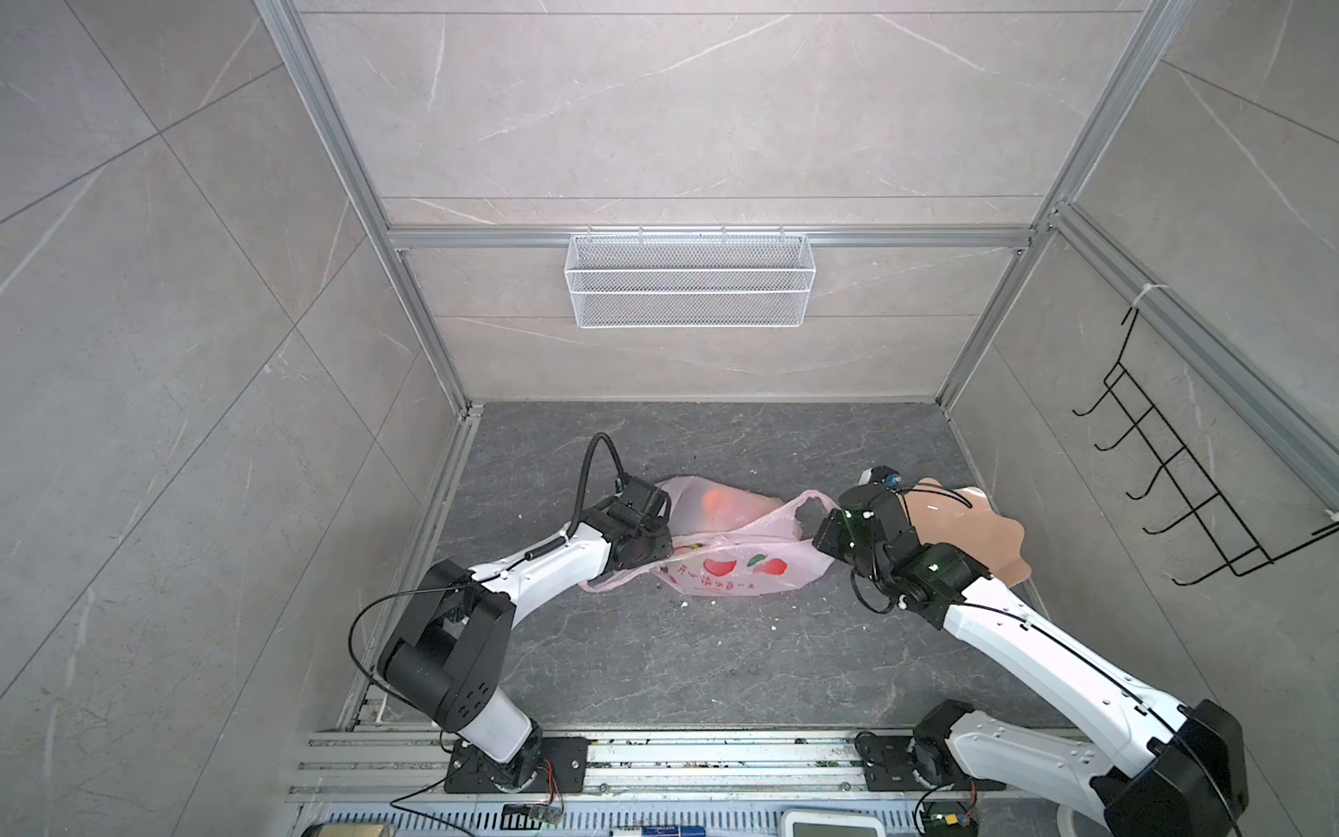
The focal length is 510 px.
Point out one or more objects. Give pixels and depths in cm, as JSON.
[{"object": "white wire mesh basket", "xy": [614, 289], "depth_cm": 95.5}, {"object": "black wire hook rack", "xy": [1243, 554], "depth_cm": 59.2}, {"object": "white device at bottom", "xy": [794, 822], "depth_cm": 66.7}]
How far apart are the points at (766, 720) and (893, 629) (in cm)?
27.6
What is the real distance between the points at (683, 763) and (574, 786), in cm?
16.0
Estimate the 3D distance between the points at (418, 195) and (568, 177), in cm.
27.1
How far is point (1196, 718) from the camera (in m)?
0.409
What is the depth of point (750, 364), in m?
1.189
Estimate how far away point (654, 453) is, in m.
1.131
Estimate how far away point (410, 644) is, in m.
0.460
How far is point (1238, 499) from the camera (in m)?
0.626
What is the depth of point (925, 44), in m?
0.734
